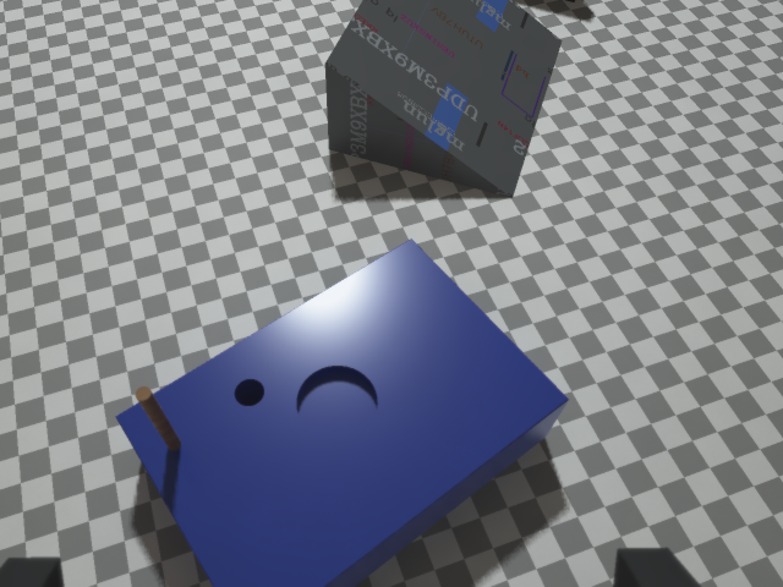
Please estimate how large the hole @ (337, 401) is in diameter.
3.0 cm.
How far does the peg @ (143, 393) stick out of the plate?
4.3 cm.
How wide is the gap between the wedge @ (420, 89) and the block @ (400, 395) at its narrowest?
7.2 cm.
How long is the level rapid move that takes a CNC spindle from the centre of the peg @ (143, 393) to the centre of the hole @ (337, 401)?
6.0 cm.
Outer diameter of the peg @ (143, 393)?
0.5 cm.
